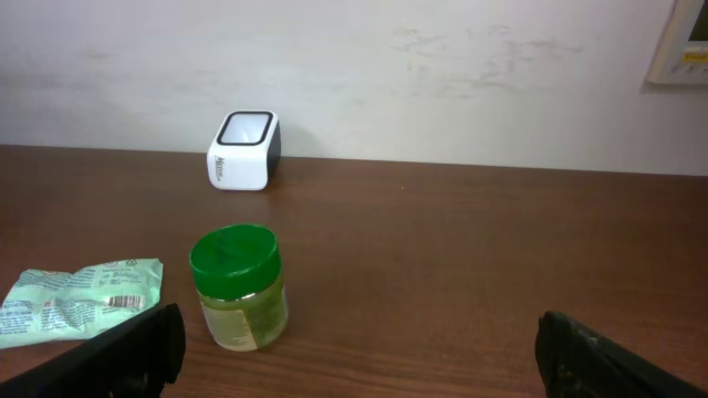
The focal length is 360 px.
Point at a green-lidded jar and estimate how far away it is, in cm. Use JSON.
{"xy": [235, 258], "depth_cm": 26.1}
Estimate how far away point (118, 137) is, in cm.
69.7
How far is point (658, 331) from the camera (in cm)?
30.5
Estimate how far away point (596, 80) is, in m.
0.53
